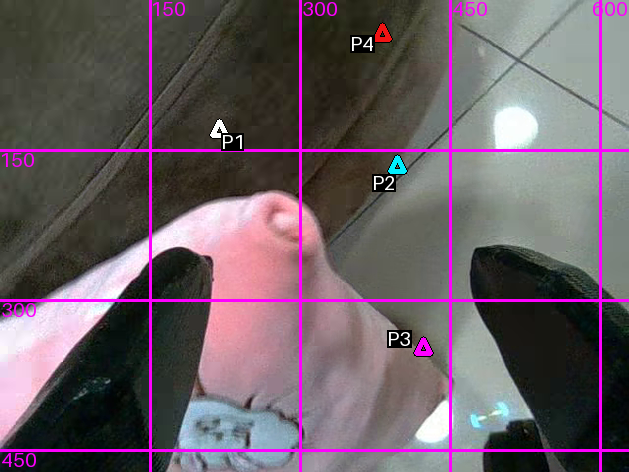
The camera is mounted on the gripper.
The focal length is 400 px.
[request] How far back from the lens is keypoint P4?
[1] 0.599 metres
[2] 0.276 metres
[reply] 2
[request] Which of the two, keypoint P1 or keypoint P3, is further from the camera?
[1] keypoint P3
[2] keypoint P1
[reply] 1
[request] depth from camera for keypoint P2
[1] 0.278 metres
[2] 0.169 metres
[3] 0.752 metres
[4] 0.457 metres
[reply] 4
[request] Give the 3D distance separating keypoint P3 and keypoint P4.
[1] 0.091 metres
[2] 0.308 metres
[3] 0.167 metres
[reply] 2
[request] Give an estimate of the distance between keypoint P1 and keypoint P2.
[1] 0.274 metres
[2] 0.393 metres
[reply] 1
